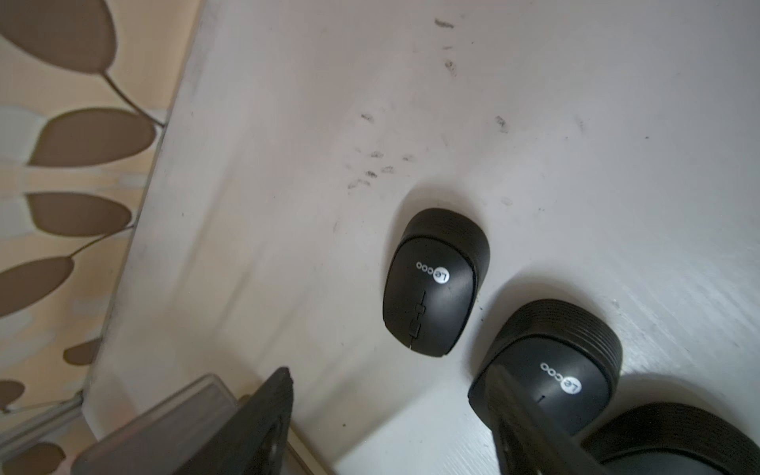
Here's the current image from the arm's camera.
Question: How far is it, along the gripper's heading, from the fingertips to the mouse at (436, 284)?
1) 22.5 centimetres
2) 7.0 centimetres
3) 12.5 centimetres
Answer: 2

Question: Looking at the image, does the mouse at (436, 284) sit to the right of the end effector?
1) No
2) Yes
Answer: 2

